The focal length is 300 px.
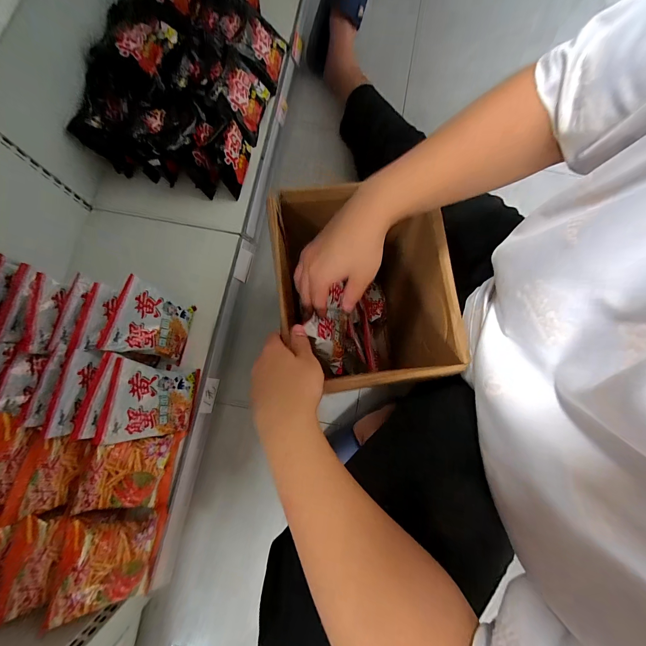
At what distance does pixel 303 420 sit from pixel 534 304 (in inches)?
9.58

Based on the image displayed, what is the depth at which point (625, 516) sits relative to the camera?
0.175m

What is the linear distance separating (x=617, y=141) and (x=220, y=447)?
0.805 meters

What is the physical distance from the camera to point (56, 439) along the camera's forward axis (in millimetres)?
461

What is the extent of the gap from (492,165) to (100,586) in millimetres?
779

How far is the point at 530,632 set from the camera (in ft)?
0.629

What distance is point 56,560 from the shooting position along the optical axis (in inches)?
17.17

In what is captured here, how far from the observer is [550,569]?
0.682ft

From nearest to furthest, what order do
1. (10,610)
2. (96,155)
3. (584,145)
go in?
1. (584,145)
2. (10,610)
3. (96,155)

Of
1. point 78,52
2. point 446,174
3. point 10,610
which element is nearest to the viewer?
point 446,174

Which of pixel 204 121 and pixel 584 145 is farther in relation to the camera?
pixel 204 121

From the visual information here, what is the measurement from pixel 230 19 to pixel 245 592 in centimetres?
117.0

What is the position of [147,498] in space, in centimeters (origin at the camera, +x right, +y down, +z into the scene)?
(-30.8, 30.8, 52.7)

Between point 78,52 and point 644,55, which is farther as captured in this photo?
point 78,52

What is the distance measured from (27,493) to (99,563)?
0.149m

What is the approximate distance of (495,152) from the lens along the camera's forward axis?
1.080ft

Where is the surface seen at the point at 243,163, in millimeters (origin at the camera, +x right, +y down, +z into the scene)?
(-176, -352, 664)

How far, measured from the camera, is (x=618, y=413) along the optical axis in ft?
0.640

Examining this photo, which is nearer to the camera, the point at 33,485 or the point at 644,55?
the point at 644,55

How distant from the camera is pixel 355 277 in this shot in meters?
0.345

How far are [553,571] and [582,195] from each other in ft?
0.958

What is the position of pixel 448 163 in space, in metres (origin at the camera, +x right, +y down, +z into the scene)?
(0.140, -0.177, 0.335)

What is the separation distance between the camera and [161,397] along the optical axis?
1.725 ft
